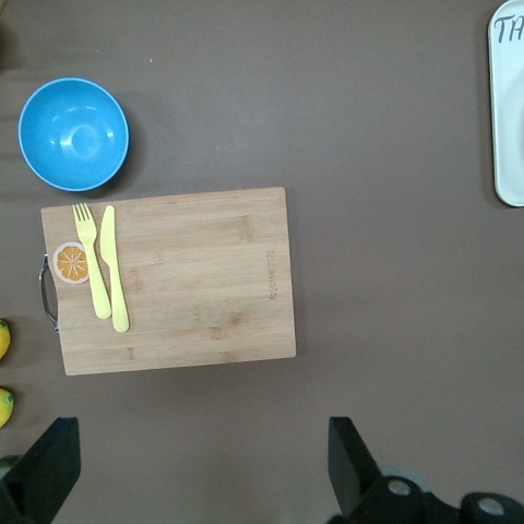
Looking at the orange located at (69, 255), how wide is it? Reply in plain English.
The physical width of the orange located at (69, 255) comes out to 4.5 centimeters.
